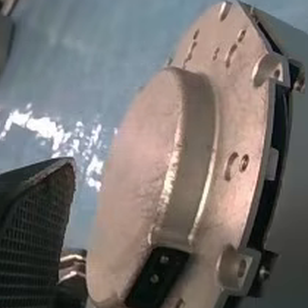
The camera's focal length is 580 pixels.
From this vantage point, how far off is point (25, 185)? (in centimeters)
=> 8.7 centimeters
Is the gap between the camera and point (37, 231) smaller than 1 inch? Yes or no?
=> no
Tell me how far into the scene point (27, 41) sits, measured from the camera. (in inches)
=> 26.2 inches
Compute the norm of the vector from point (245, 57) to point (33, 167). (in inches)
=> 1.8 inches
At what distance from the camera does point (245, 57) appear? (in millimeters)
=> 113 millimeters
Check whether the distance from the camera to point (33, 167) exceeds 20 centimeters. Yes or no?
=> no
